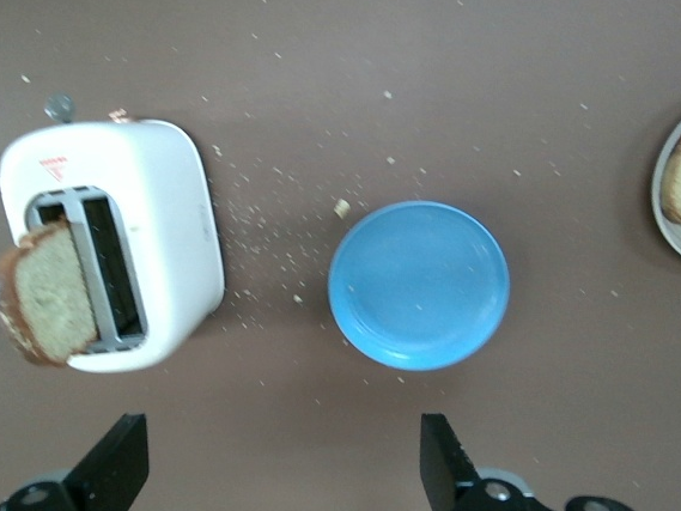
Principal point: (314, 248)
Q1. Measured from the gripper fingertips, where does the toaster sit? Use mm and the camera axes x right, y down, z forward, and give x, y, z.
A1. (-144, -115, 213)

